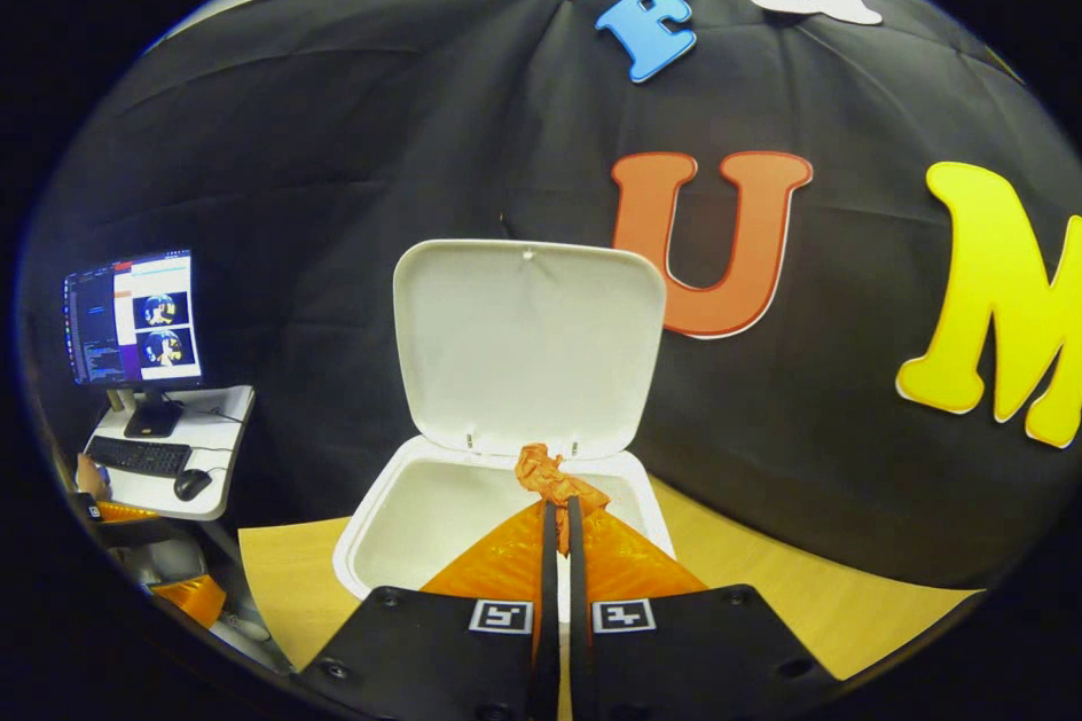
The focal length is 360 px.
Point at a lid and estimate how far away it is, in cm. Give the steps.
Location: (531, 318)
Endpoints: (397, 343), (656, 353)
Size in the image = sqrt((656 - 397)^2 + (353 - 343)^2) = 259 px
Real size ≈ 20.5 cm
Distance from the camera = focal length * real size / size in the image = 360 * 20.5 / 259 = 28.5 cm
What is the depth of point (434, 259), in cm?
23.8
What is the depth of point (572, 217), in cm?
66.9
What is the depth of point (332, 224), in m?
0.671
